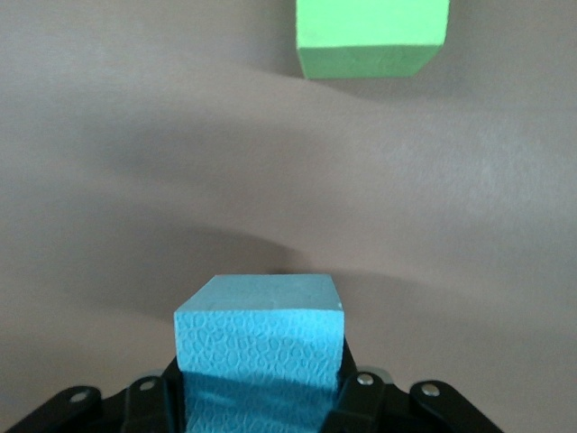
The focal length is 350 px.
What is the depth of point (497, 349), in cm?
21.6
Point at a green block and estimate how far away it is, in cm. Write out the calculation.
Pixel: (347, 38)
Opposite edges: (297, 39), (444, 39)
Size in the image = 444 - 297 = 147 px
Actual size ≈ 5.5 cm
Distance = focal length × actual size / size in the image = 350 × 5.5 / 147 = 13.1 cm
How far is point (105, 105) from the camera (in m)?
0.21
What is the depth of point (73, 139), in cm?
21.6
